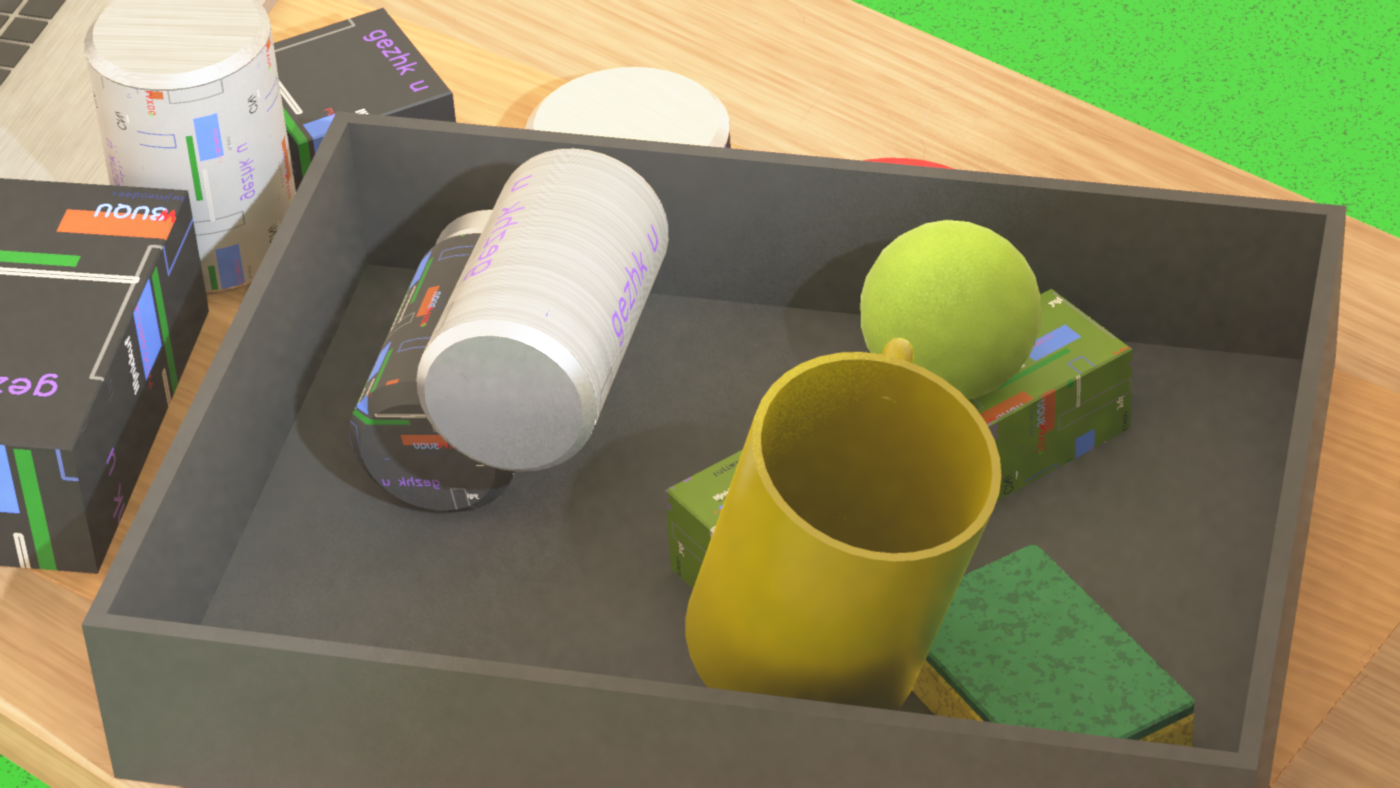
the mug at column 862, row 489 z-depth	4.3 ft
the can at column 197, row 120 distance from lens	4.9 ft
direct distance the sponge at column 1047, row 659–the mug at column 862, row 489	0.3 ft
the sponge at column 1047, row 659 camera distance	4.4 ft
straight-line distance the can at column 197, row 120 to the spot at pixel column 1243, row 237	1.3 ft
